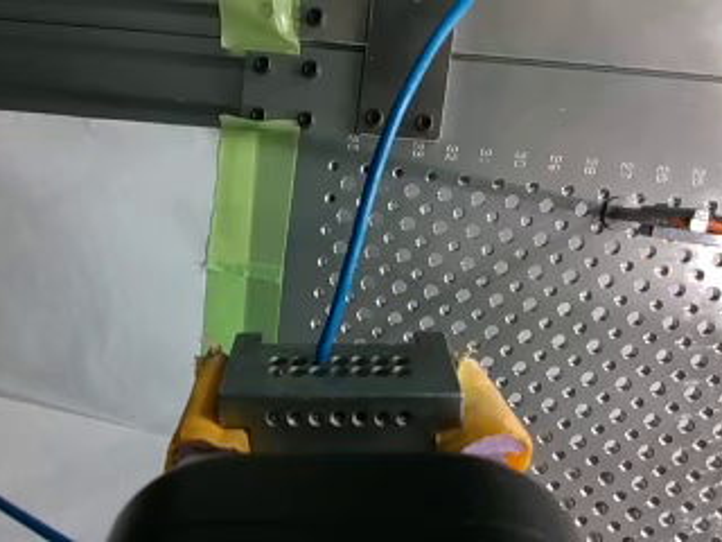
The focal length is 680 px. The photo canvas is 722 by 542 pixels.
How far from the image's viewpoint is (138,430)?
45.4cm

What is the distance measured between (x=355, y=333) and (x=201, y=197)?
131 mm

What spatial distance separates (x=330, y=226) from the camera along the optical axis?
0.426 meters

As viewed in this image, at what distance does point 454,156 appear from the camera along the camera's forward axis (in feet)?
1.359

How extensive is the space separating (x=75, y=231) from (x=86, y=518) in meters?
0.204

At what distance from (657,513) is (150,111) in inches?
15.99

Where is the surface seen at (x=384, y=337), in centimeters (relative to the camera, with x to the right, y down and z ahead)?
(1.5, 4.2, 43.0)

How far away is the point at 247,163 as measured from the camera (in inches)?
16.80

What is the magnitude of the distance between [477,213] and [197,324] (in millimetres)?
193

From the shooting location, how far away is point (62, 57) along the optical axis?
1.438 ft

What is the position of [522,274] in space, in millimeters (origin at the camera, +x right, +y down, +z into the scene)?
(98, 2, 417)

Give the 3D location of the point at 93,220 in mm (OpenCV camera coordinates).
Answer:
(-176, -34, 442)

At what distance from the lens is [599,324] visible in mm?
416

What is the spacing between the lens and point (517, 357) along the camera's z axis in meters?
0.423

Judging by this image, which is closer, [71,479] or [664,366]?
[664,366]

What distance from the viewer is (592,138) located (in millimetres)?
406

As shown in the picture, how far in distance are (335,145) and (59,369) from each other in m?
0.244

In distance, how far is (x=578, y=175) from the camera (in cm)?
40.9

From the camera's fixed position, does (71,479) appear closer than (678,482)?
No

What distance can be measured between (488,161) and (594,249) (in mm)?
82

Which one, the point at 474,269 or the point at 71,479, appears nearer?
the point at 474,269
